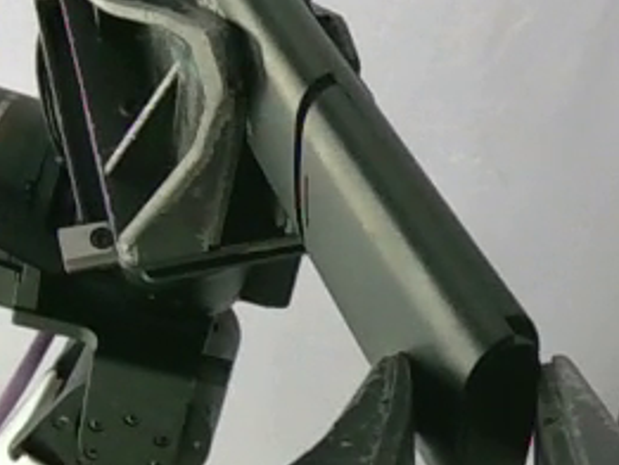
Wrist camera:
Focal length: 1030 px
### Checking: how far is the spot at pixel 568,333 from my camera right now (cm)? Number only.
79.0

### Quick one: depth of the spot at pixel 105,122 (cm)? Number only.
27.0

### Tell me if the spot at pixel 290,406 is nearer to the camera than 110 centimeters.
yep

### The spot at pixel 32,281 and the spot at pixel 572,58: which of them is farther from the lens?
spot at pixel 572,58

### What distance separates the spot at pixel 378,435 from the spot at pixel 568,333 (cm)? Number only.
71.1

